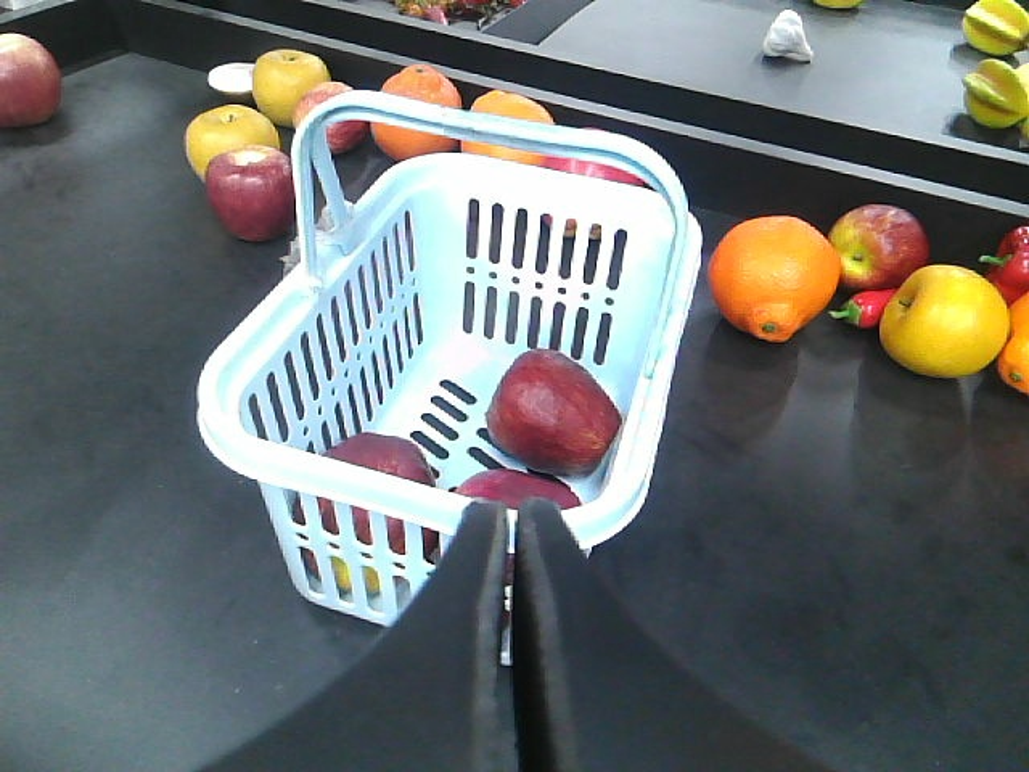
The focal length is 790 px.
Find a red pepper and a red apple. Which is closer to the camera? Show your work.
Red pepper: at (862, 312), depth ≈ 63.6 cm
Red apple: at (29, 73), depth ≈ 78.4 cm
Compare the depths: 63.6 < 78.4
Closer to the camera: red pepper
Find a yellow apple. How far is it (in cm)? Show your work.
Pixel: (230, 127)
Endpoints: (185, 153), (268, 119)
Size in pixels = √((268 - 185)² + (153 - 119)²) = 90 px
True size ≈ 8.0 cm
Distance from the camera = focal length × true size / size in pixels = 790 × 8.0 / 90 = 70.2 cm
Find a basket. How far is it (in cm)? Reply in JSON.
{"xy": [459, 266], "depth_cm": 54.7}
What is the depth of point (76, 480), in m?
0.49
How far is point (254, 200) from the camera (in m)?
0.66
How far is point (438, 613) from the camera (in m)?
0.08
